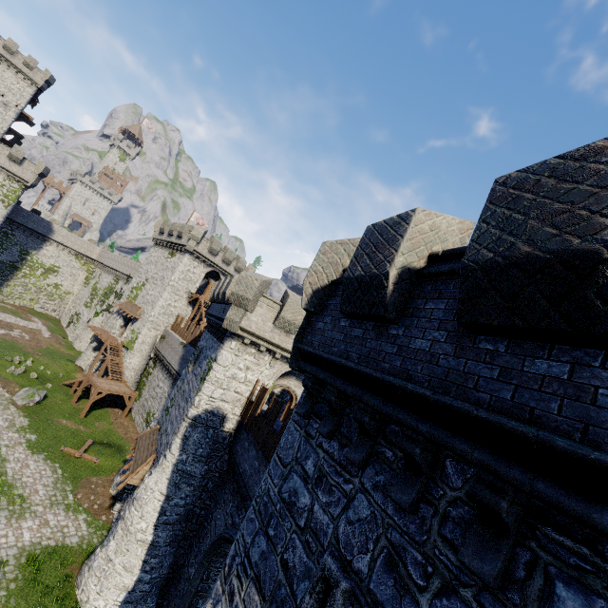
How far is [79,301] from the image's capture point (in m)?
57.4

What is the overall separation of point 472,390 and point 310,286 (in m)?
4.67

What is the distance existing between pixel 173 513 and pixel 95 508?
8705 millimetres

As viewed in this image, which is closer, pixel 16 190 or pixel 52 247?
pixel 16 190

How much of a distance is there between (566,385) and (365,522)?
302cm

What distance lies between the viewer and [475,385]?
3148 mm

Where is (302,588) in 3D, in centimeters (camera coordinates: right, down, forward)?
(-2, 410, 438)

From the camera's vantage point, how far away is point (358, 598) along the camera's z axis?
3629 mm

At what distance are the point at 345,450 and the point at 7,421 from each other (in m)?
31.3

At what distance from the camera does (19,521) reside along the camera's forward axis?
16.3 metres

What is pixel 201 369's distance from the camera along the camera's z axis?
60.3 feet

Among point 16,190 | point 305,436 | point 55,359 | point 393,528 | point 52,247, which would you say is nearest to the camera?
point 393,528

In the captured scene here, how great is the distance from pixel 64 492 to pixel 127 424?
12178 mm

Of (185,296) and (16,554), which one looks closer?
(16,554)

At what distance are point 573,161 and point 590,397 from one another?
213 cm

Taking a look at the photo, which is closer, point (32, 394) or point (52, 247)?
point (32, 394)

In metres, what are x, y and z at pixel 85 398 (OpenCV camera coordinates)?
(-23.68, 10.22, 32.88)

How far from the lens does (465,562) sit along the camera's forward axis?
108 inches

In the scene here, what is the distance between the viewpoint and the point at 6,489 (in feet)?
58.5

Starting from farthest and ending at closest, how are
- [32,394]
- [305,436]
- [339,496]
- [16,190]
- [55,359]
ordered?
[16,190] → [55,359] → [32,394] → [305,436] → [339,496]

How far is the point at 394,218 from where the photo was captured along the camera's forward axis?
16.9ft

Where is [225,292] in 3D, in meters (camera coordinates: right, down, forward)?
(-4.70, -0.71, 18.22)

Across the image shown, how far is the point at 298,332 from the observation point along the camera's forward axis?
7.30 meters
